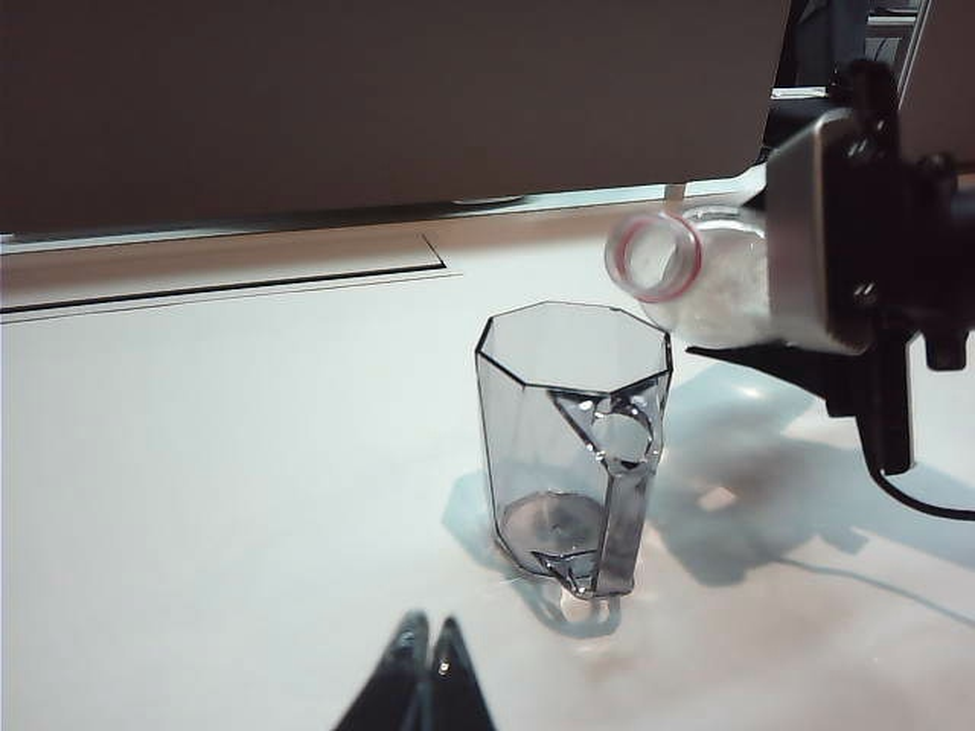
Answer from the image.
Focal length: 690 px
From the wrist camera view, how far is the bottle located at <695, 265> from the fingertips?
Around 212mm.

